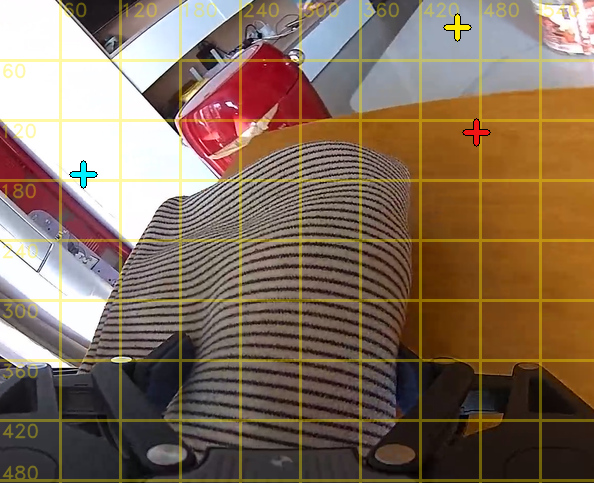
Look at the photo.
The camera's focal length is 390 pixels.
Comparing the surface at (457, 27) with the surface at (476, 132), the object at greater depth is the surface at (457, 27).
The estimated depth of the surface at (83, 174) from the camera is 130 cm.
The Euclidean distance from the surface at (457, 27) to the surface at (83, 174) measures 132 cm.
